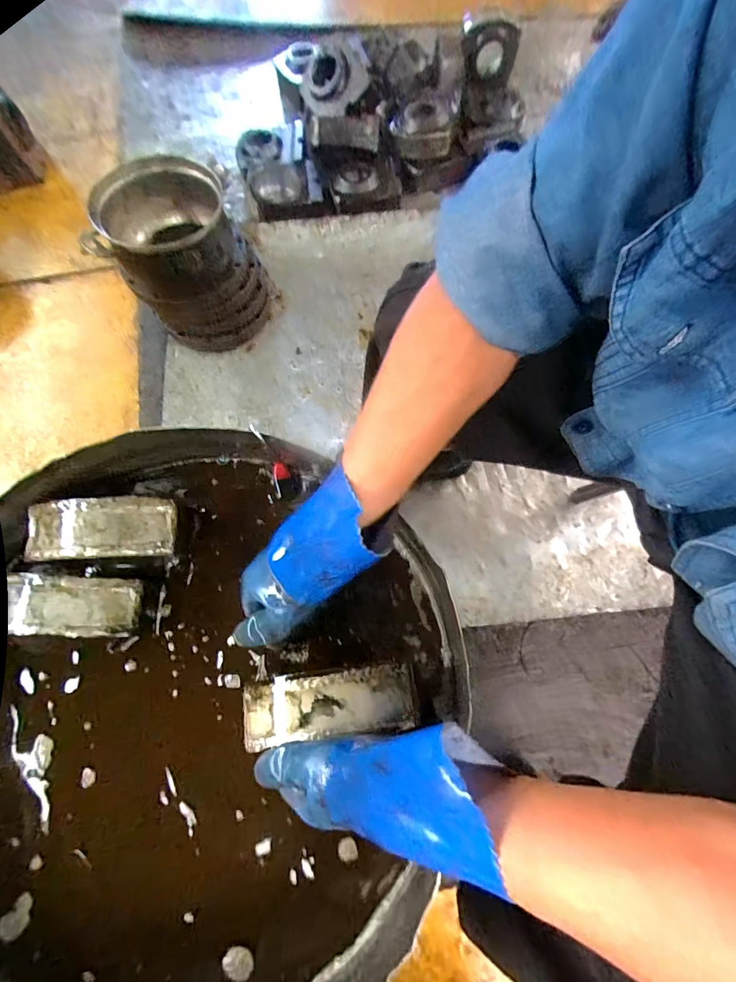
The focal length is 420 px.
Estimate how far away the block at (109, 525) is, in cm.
44.5
